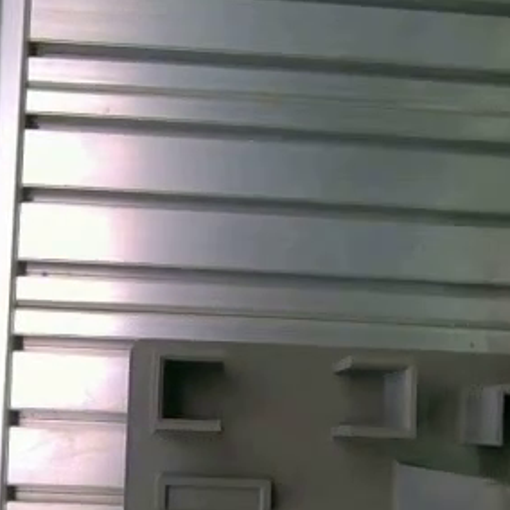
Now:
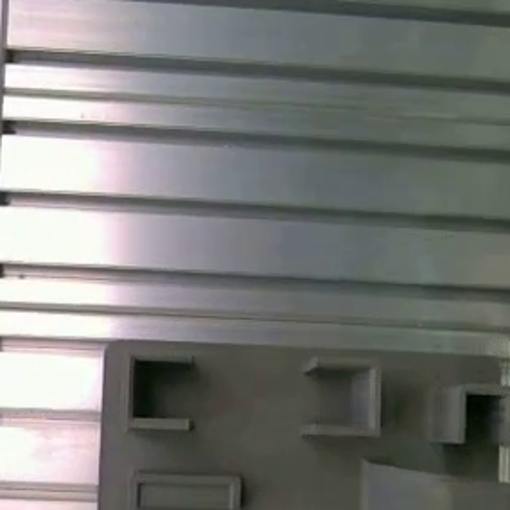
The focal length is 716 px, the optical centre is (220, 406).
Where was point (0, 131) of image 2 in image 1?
[23, 126]
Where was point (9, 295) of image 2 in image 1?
[33, 293]
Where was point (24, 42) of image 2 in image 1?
[47, 34]
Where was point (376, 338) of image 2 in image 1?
[407, 337]
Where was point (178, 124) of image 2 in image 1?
[204, 118]
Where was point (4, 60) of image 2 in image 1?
[27, 53]
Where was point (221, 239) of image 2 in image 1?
[249, 236]
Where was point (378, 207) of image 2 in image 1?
[409, 203]
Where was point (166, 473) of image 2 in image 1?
[193, 475]
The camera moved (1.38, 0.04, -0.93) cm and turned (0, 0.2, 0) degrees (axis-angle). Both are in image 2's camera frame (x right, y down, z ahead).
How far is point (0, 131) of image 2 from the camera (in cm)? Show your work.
Match in image 1: (23, 126)
Lens distortion: small
With the camera's turn undone = (23, 126) rotated by (0, -0.2, 0) degrees = (20, 126)
Parallax in x = 20 - 0 = 20 px
Pixels from centre = 20 - 220 = -200 px
Depth = (focal length · move right - pixels from centre · move ahead) / parallax = (716 · 1.38 - (-200) · (-0.93)) / 20 = (988.08 - 186) / 20 = 802.08 / 20 = 40.1 cm
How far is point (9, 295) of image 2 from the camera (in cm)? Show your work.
Match in image 1: (33, 293)
Lens distortion: small
With the camera's turn undone = (33, 293) rotated by (0, -0.2, 0) degrees = (30, 293)
Parallax in x = 30 - 9 = 21 px
Pixels from centre = 30 - 220 = -190 px
Depth = (focal length · move right - pixels from centre · move ahead) / parallax = (716 · 1.38 - (-190) · (-0.93)) / 21 = (988.08 - 176.7) / 21 = 811.38 / 21 = 38.6 cm
